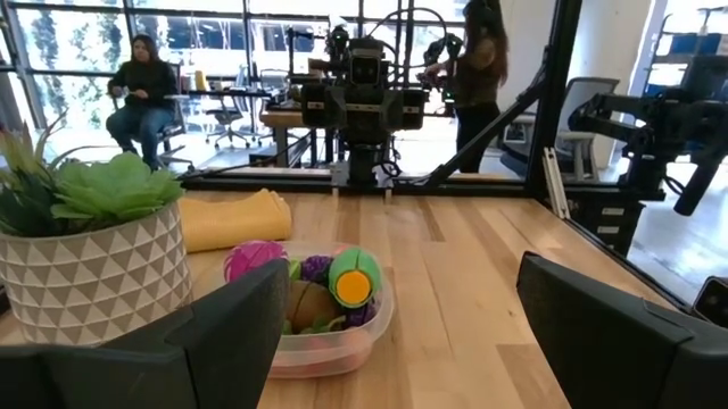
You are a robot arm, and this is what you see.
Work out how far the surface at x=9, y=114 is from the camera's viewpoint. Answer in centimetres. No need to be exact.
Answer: 404 centimetres.
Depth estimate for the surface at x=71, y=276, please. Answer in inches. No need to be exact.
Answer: Roughly 10 inches.
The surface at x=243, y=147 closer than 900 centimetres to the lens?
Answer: Yes
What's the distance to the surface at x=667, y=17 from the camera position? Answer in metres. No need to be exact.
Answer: I'd estimate 3.55 metres.
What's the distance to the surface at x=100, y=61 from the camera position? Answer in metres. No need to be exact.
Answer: It's about 4.16 metres away.
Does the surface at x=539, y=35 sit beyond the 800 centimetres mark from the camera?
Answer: No
